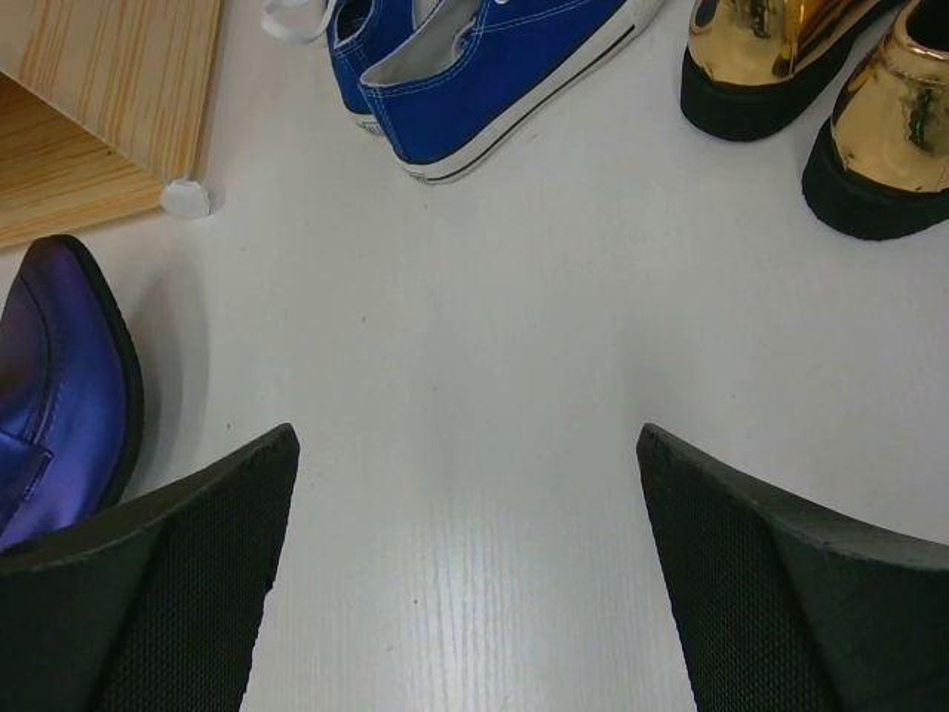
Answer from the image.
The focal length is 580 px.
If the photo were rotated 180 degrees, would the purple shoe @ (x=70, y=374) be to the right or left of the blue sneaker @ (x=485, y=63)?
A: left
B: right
B
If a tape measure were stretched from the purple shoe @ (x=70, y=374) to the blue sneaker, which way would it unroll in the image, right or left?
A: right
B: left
A
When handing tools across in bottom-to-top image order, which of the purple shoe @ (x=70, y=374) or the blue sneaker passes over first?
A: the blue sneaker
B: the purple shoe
B
